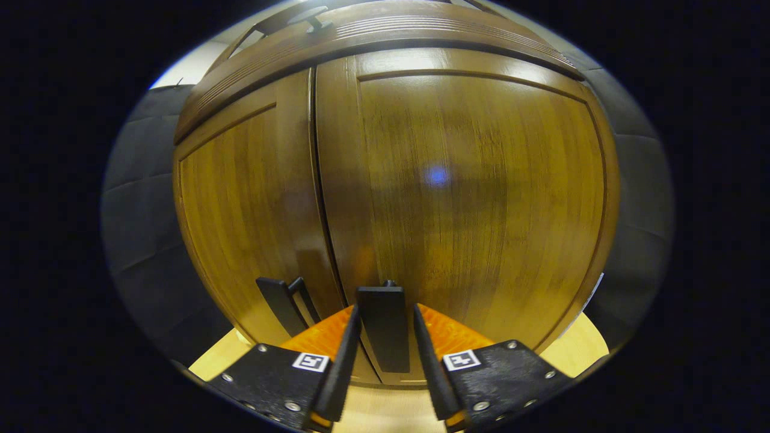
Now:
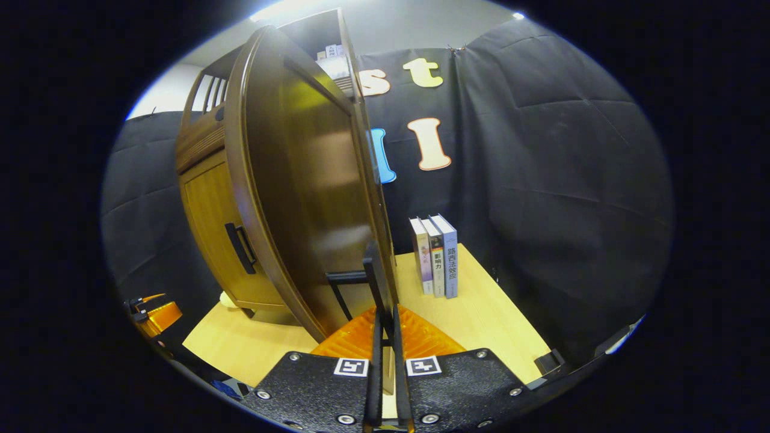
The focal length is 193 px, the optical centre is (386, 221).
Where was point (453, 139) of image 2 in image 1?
hidden
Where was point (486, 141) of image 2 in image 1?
hidden
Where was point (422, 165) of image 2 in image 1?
hidden
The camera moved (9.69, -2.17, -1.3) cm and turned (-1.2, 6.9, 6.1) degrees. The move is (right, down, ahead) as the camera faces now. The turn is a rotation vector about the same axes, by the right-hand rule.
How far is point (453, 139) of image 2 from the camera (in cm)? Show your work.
Match in image 1: hidden, so can't triangulate
Estimated depth: about 75.0 cm
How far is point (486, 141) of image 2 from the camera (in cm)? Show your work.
Match in image 1: hidden, so can't triangulate
Estimated depth: about 70.8 cm
